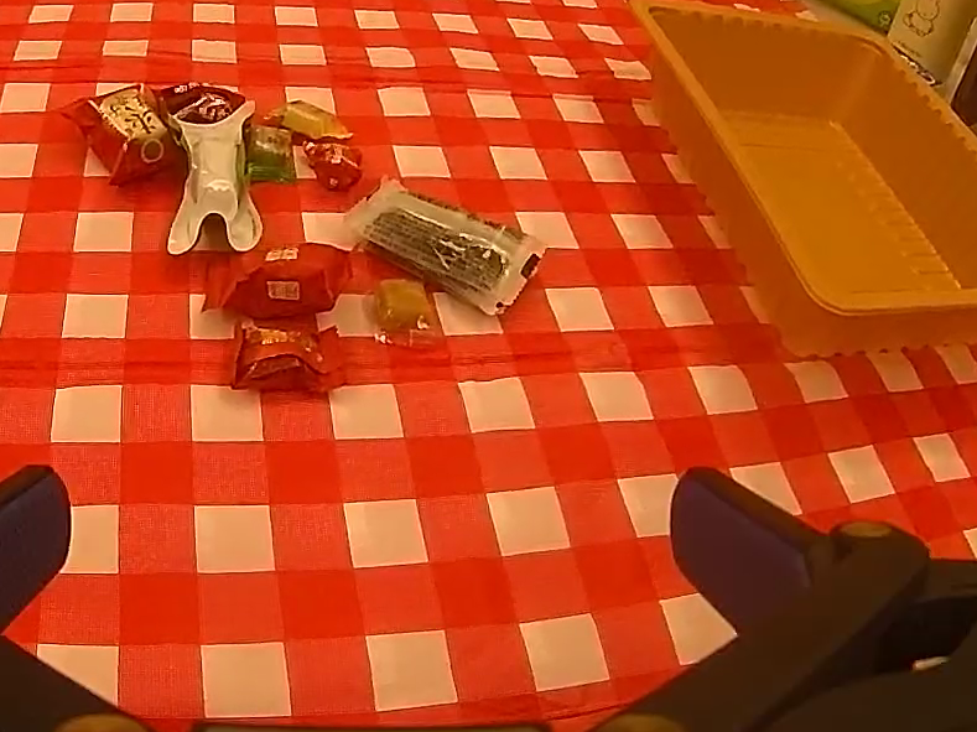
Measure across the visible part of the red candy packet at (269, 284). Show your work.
True span ≈ 6.2 cm
Edge pixels: (205, 292), (347, 275)
Span in pixels = √((347 − 205)² + (292 − 275)²) = 143 px
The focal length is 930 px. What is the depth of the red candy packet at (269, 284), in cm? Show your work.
Depth = focal length × true span ÷ span in pixels = 930 × 6.2 ÷ 143 = 40.3 cm
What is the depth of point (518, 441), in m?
0.364
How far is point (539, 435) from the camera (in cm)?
36.8
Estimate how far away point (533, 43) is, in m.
0.619
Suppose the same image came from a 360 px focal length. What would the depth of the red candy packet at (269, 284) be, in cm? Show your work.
Depth = focal length × true span ÷ span in pixels = 360 × 6.2 ÷ 143 = 15.6 cm
